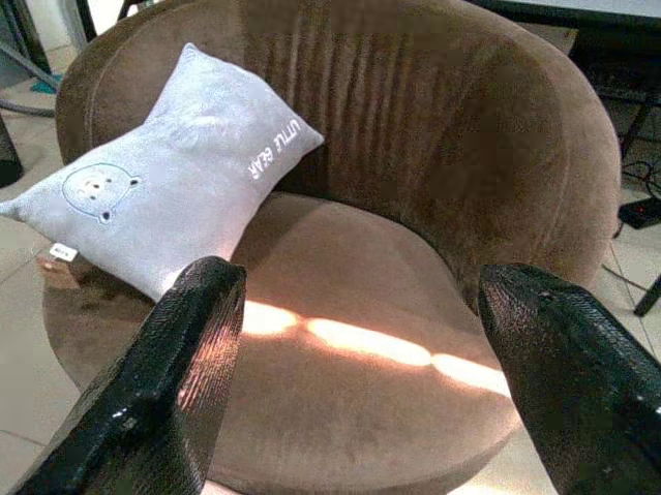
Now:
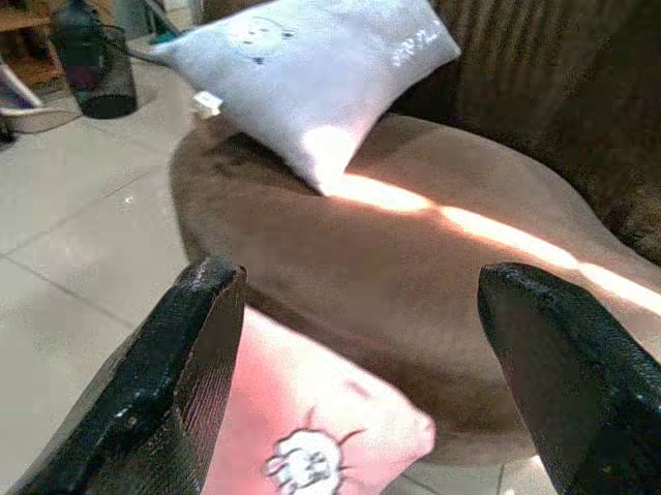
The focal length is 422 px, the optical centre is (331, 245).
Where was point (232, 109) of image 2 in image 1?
[88, 259]
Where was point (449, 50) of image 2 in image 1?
[312, 139]
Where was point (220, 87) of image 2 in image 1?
[71, 241]
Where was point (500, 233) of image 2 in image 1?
[361, 339]
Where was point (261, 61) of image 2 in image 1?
[108, 215]
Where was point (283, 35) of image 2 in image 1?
[129, 183]
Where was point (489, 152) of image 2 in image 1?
[362, 230]
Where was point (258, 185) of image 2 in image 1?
[129, 324]
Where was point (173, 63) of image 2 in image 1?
[19, 219]
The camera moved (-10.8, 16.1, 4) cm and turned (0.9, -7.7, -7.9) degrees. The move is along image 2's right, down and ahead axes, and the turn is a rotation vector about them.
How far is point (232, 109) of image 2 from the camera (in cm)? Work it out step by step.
In image 1: (88, 259)
Lens distortion: small
Without the rotation = (88, 259) rotated by (-0.9, 7.7, 7.9) degrees = (158, 237)
Disparity in y = 237 − 109 = 128 px
Pixels from centre = 237 − 245 = -8 px
Depth = (focal length × move down − pixels from centre × move ahead) / disparity = (422 × 16.1 − (-8) × 4) / 128 = (6794.2 − (-32)) / 128 = 6826.2 / 128 = 53.3 cm
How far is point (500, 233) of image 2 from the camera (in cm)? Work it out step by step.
In image 1: (361, 339)
Lens distortion: small
Without the rotation = (361, 339) rotated by (-0.9, 7.7, 7.9) degrees = (405, 355)
Disparity in y = 355 − 233 = 122 px
Pixels from centre = 355 − 245 = 110 px
Depth = (focal length × move down − pixels from centre × move ahead) / disparity = (422 × 16.1 − 110 × 4) / 122 = (6794.2 − 440) / 122 = 6354.2 / 122 = 52.1 cm
